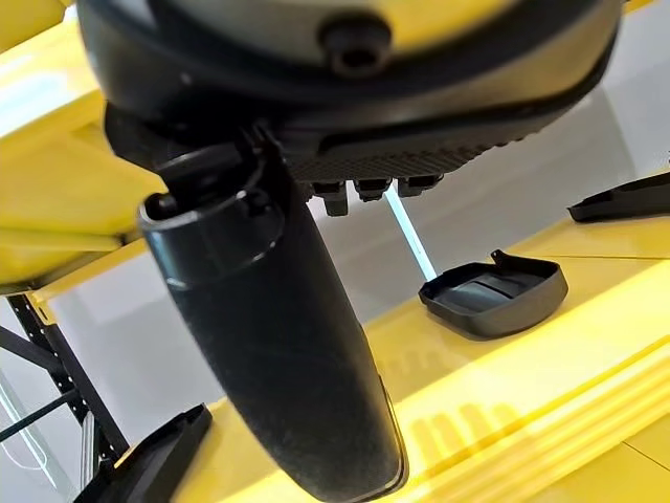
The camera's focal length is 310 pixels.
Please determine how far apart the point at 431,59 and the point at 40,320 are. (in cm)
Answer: 84.4
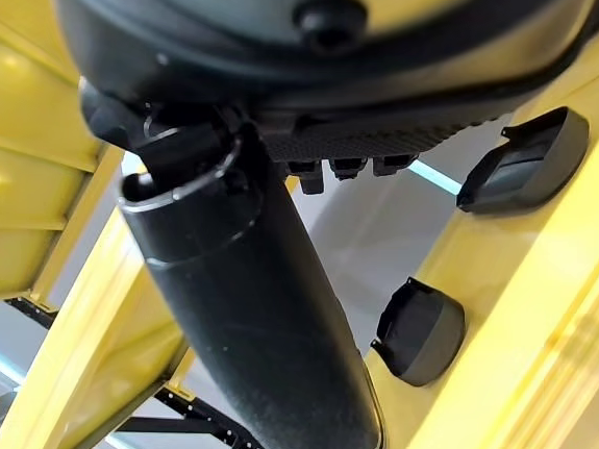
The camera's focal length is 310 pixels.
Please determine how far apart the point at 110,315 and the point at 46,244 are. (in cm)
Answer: 52.3
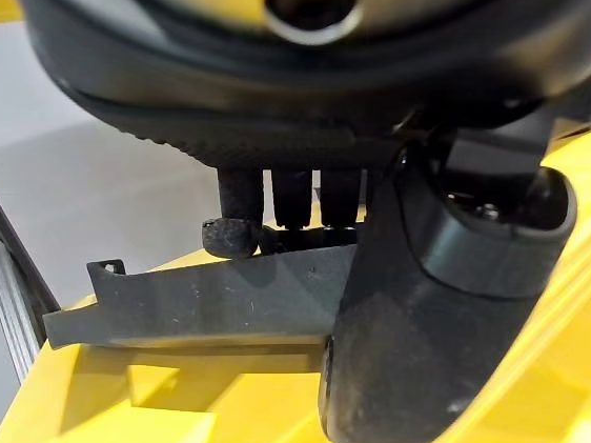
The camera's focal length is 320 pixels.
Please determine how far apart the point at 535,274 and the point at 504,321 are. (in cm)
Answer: 1.2
